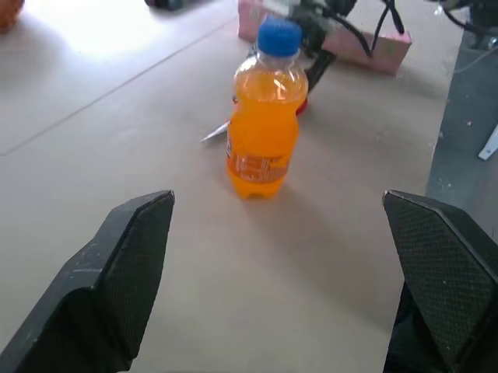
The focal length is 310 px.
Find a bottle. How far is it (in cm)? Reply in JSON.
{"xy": [270, 81], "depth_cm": 21.5}
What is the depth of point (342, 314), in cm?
23.0
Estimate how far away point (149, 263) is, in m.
0.079
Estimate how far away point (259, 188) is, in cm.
27.3
